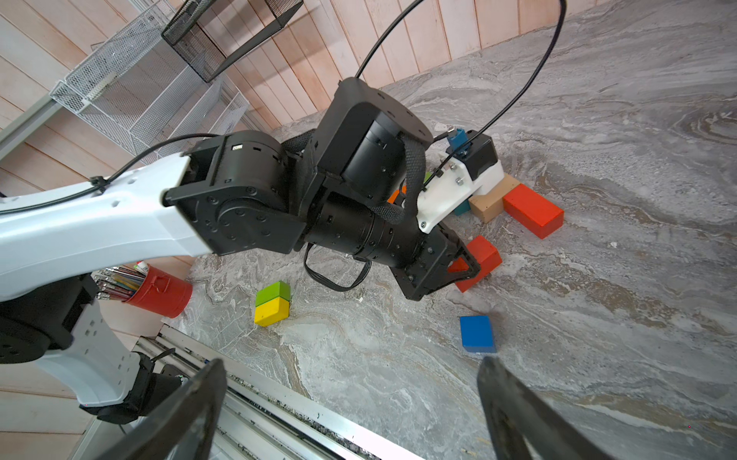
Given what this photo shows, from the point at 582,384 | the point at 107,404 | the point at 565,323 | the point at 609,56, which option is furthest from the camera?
the point at 609,56

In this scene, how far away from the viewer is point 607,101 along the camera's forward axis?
1.205 ft

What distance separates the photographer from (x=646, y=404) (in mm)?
216

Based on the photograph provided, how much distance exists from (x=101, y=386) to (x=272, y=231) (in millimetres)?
381

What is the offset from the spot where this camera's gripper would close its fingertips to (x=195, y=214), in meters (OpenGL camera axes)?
(-0.108, 0.058, -0.079)

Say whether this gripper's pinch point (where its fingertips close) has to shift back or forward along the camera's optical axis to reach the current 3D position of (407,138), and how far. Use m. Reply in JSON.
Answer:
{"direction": "forward", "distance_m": 0.073}

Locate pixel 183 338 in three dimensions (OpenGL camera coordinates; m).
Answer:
(-0.396, -0.244, -0.600)

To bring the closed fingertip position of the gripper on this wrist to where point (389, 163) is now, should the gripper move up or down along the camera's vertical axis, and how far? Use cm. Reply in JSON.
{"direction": "up", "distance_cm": 9.2}

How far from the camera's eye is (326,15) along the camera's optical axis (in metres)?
0.64

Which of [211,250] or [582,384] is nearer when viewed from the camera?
[211,250]

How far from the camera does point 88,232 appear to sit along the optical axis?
0.587 ft

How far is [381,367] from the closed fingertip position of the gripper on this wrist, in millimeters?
276

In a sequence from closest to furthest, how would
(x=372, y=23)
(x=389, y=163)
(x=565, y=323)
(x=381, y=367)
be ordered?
(x=389, y=163), (x=565, y=323), (x=381, y=367), (x=372, y=23)

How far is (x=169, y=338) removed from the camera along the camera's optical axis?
2.063 feet

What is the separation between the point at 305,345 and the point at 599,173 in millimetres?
467

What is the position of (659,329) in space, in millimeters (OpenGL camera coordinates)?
(278, -87, -233)

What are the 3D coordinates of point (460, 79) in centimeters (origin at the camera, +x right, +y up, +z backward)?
(23.5, 30.4, -56.6)

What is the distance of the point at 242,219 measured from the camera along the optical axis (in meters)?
0.18

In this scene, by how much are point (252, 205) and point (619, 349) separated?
344 millimetres

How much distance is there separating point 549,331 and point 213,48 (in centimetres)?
94.1

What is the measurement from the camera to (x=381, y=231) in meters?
0.23

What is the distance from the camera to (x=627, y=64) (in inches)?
14.93

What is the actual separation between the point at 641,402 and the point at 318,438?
1.104 feet

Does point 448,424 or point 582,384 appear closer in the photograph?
point 582,384

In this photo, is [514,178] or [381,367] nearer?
[381,367]

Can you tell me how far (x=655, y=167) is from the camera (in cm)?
29.8

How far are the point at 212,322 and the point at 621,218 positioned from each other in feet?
2.33
